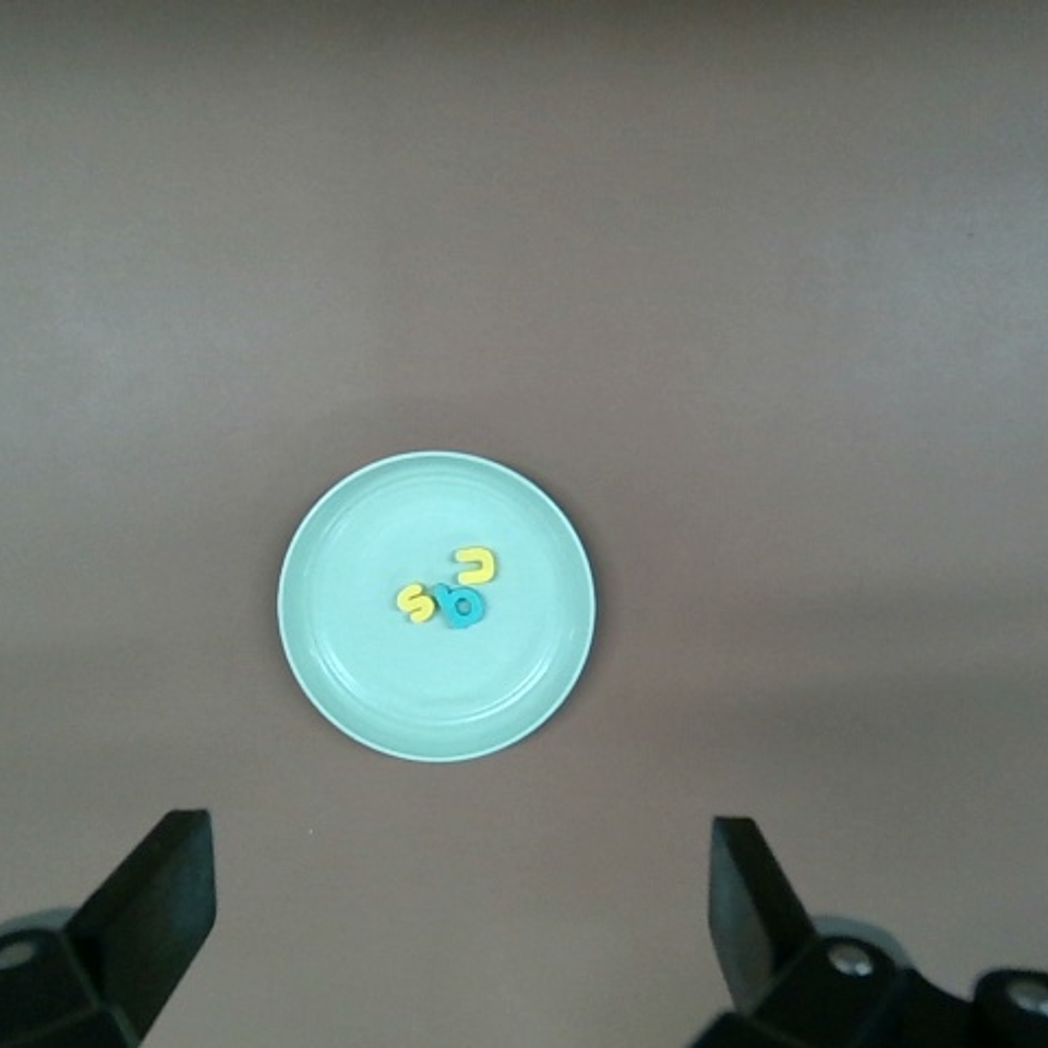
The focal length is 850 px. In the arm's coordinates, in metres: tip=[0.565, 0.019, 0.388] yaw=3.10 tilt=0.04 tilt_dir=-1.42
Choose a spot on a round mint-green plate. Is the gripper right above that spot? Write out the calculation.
Round mint-green plate: pixel (429, 688)
Going straight down, the gripper lands at: (507, 571)
Gap right in the image: about -0.053 m
Gap up in the image: about -0.078 m
Image right, in the arm's axes = (cos(yaw), sin(yaw)) = (cos(3.10), sin(3.10)) = (-0.999, 0.042)
Image up, in the arm's axes = (-sin(yaw), cos(yaw)) = (-0.042, -0.999)
Move = gap right * image right + gap up * image up = -0.053 * (-0.999, 0.042) + (-0.078) * (-0.042, -0.999) = (0.056, 0.076) m
Goal = tip + move = (0.565, 0.019) + (0.056, 0.076) = (0.621, 0.095) m
Distance to move = sqrt(0.056^2 + 0.076^2) = 0.094 m
Lined up (within 0.02 m)? 0.094 >= 0.02, so no
